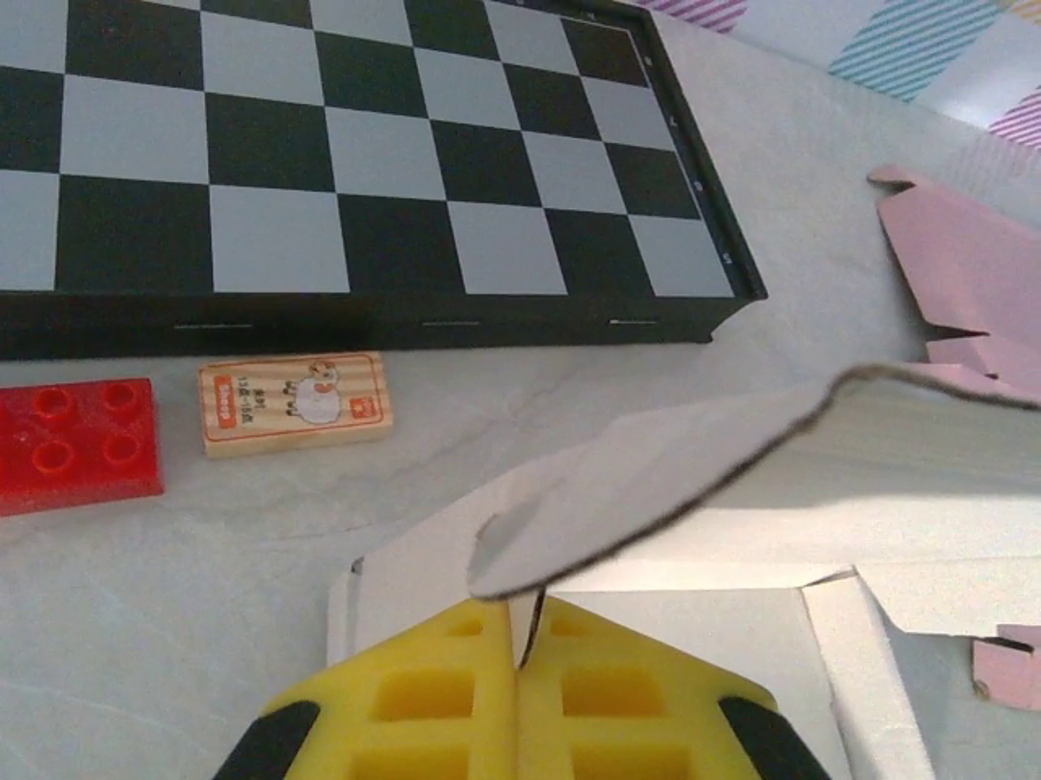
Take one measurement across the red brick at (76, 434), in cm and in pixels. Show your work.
Real size ~ 3.4 cm
Edges: (73, 384), (82, 504)
Apparent size = sqrt((82 - 73)**2 + (504 - 384)**2) = 120 px
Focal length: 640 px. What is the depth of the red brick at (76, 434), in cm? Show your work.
Distance from the camera = focal length * real size / apparent size = 640 * 3.4 / 120 = 18.1 cm
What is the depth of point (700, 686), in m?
0.065
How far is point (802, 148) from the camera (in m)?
0.415
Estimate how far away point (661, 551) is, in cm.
21.4
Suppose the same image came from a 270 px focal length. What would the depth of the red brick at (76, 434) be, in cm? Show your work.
Distance from the camera = focal length * real size / apparent size = 270 * 3.4 / 120 = 7.7 cm
